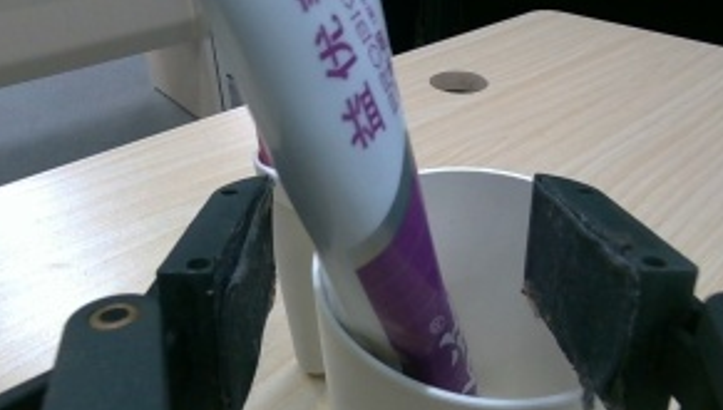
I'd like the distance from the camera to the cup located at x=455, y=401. By my estimate, the cup located at x=455, y=401 is 8.4 centimeters from the camera.
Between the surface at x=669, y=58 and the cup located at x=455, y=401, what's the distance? The straight-line distance between the surface at x=669, y=58 and the cup located at x=455, y=401 is 51.2 centimeters.
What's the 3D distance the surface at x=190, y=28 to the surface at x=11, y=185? The distance separating the surface at x=190, y=28 and the surface at x=11, y=185 is roughly 135.4 centimeters.
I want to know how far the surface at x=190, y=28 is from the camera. In camera coordinates, the surface at x=190, y=28 has a depth of 156.1 centimeters.
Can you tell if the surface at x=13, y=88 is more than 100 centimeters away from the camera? yes
